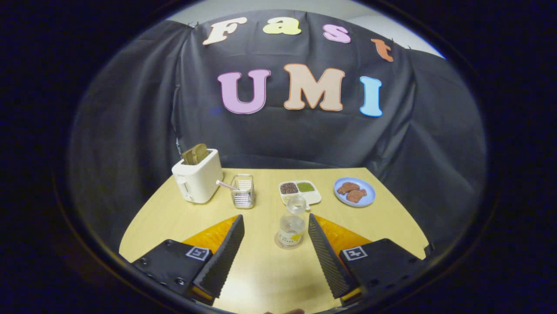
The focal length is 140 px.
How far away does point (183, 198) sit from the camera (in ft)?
1.572

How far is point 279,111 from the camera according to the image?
72.4 centimetres

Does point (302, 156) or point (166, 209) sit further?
point (302, 156)

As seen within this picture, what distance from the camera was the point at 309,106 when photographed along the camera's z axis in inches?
27.96

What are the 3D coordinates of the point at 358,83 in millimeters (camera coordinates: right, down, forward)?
(457, -532, 628)

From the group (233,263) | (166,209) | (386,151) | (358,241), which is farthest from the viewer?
(386,151)

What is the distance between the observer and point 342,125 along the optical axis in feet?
2.491

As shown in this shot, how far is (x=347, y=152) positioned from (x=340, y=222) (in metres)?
0.565

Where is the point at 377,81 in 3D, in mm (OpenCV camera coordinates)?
(613, -588, 602)

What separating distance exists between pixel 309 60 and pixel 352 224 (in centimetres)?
88.8

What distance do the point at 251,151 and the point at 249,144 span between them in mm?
46

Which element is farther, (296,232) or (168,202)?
(168,202)

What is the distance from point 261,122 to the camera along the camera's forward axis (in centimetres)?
75.2

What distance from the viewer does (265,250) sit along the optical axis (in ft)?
1.008

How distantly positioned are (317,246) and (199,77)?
962 millimetres

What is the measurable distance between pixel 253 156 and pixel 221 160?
8.29 inches

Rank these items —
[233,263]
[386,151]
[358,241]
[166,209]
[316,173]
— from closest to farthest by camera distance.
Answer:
[358,241] < [233,263] < [166,209] < [316,173] < [386,151]

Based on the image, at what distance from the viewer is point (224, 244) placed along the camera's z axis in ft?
0.271

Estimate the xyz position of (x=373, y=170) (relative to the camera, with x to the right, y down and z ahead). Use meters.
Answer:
(0.656, 0.067, 0.872)

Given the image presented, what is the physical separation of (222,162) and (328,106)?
74.3 cm

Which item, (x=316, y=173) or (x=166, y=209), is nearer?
(x=166, y=209)

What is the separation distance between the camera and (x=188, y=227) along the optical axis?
34.4 cm

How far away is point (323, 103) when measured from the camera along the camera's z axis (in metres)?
0.700
